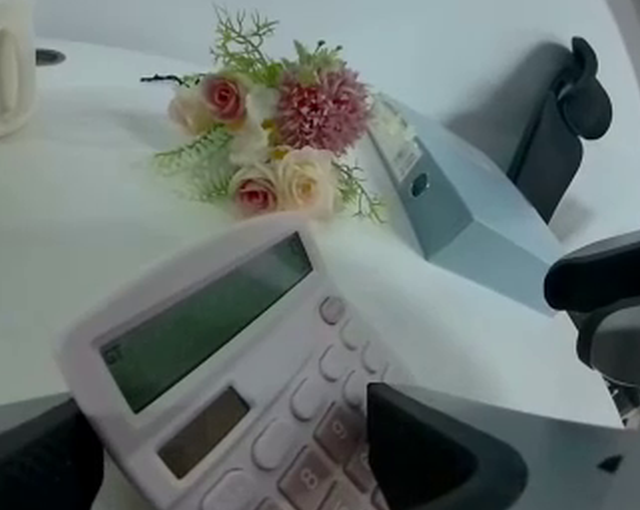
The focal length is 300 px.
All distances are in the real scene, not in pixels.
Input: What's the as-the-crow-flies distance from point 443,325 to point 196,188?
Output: 0.209 m
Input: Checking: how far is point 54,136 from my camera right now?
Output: 0.155 m
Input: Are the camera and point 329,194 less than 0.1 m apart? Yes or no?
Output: no
